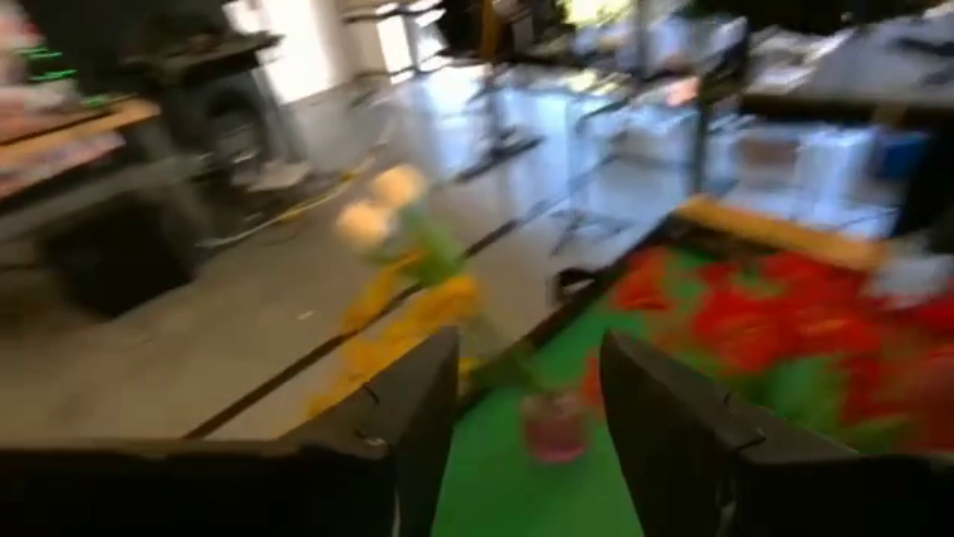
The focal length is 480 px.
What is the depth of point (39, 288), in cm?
285.6
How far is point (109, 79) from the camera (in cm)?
257.5
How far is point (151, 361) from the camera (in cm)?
214.6
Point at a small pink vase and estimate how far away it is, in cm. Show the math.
Location: (555, 416)
Endpoints: (551, 392), (558, 462)
Size in pixels = √((558 - 551)² + (462 - 392)²) = 70 px
Physical size ≈ 6.9 cm
Depth = focal length · physical size / size in pixels = 480 · 6.9 / 70 = 47.3 cm
